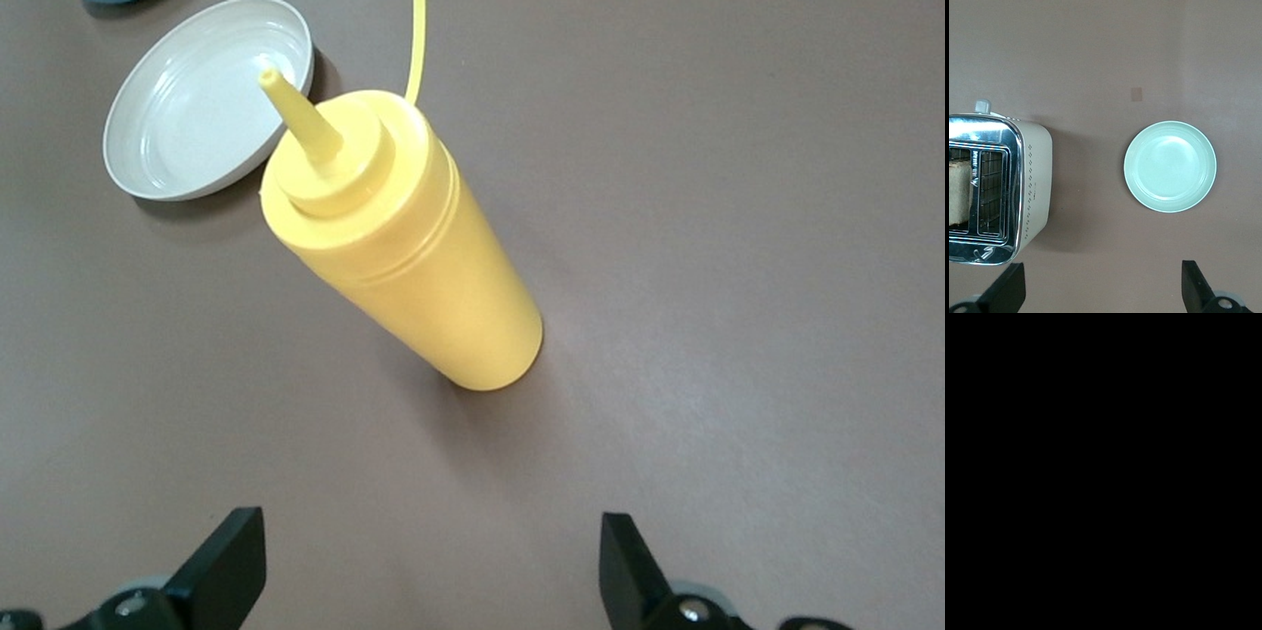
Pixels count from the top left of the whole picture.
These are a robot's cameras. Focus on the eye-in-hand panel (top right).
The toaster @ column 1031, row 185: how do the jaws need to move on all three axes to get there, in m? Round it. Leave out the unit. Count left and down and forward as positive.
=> [0.15, 0.00, 0.30]
